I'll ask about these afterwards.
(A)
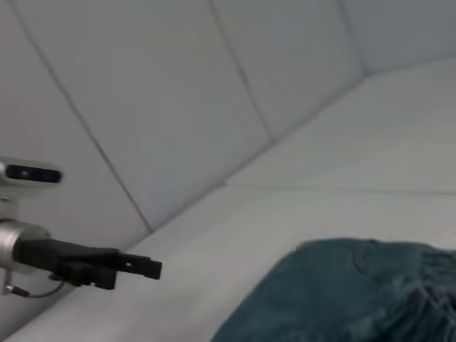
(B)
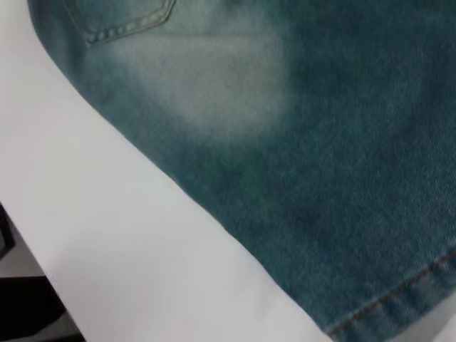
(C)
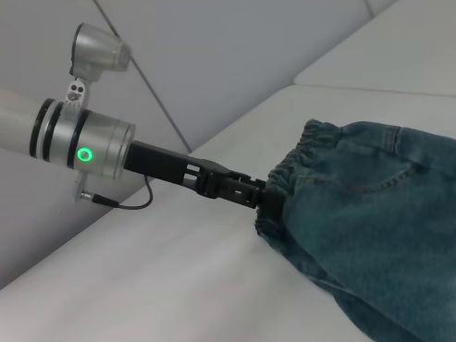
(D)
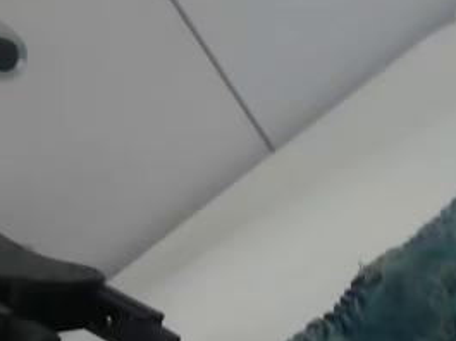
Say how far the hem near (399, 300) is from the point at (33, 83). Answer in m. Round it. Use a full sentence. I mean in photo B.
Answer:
As the crow flies, the hem near (399, 300) to the point at (33, 83) is 0.32 metres.
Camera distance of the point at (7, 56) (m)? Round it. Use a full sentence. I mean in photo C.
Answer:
Relative to the camera, the point at (7, 56) sits at a depth of 0.74 metres.
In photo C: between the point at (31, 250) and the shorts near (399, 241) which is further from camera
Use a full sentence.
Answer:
Comparing the point at (31, 250) with the shorts near (399, 241), the object at greater depth is the point at (31, 250).
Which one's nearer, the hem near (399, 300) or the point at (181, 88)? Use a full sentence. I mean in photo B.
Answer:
Of the hem near (399, 300) and the point at (181, 88), the lower depth value goes to the hem near (399, 300).
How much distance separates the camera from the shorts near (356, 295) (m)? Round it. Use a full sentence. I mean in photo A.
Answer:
The scene depth at the shorts near (356, 295) is 0.44 metres.
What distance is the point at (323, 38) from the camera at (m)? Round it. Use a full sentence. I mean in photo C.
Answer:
The estimated depth of the point at (323, 38) from the camera is 0.93 metres.
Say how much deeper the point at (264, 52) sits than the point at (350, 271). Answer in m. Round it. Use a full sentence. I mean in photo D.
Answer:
Depth-wise, the point at (264, 52) exceeds the point at (350, 271) by 0.28 metres.
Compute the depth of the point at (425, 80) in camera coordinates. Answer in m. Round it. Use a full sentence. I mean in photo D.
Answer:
The point at (425, 80) is at a depth of 0.85 metres.
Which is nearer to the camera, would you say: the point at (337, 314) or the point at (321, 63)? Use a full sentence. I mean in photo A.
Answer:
Looking at the point at (337, 314) and the point at (321, 63), the camera sits closer to the point at (337, 314).
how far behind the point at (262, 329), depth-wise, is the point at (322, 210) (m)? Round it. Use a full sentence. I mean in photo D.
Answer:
Relative to the point at (262, 329), the point at (322, 210) is further back by 0.11 metres.
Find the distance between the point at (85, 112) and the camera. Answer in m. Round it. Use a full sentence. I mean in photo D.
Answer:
Along the camera's viewing axis, the point at (85, 112) is 0.87 metres out.
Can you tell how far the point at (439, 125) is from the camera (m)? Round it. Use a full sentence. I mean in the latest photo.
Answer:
The photo places the point at (439, 125) at a depth of 0.75 metres.
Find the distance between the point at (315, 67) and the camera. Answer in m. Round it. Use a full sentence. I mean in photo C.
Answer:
The camera is separated from the point at (315, 67) by 0.92 metres.
